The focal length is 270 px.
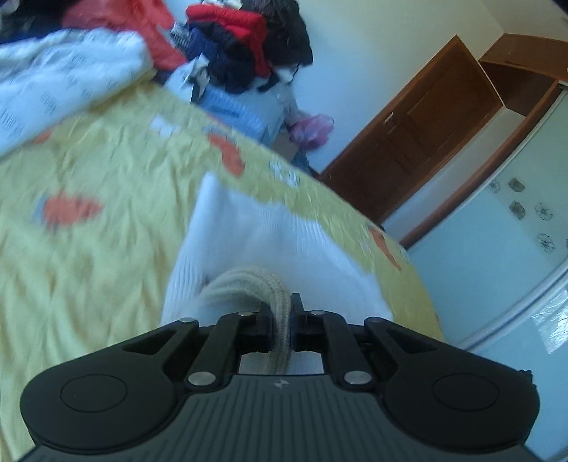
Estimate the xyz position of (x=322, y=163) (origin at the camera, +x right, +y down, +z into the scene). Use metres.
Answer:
(0.397, -0.691, 2.387)

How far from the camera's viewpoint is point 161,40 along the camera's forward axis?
0.575 m

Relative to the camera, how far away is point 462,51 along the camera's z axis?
153.6 cm

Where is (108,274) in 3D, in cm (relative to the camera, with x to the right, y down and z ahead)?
(-17.0, 3.6, 22.3)

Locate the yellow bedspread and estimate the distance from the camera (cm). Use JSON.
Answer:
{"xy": [92, 249], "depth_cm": 22.5}

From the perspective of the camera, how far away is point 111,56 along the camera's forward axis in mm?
339

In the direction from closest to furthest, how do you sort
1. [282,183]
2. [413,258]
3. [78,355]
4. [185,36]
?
[78,355], [282,183], [185,36], [413,258]

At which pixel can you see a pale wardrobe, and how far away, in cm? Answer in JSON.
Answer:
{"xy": [504, 227], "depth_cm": 98.6}

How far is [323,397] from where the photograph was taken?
2.10 inches

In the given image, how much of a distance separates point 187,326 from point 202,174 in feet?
1.255

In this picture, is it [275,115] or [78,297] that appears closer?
[78,297]

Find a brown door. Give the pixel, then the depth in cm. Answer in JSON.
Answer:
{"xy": [419, 142], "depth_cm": 216.5}

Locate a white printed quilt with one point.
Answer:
(60, 82)

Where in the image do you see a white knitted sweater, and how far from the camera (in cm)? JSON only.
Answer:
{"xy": [263, 235], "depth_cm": 41.6}

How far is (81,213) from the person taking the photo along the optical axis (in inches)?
9.35

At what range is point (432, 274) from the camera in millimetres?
1313

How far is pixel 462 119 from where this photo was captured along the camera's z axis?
1.959m

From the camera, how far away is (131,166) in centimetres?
32.4

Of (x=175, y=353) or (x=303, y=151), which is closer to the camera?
(x=175, y=353)

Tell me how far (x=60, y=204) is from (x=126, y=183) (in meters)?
0.101

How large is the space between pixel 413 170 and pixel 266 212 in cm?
239.7

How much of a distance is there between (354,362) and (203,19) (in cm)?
178.8
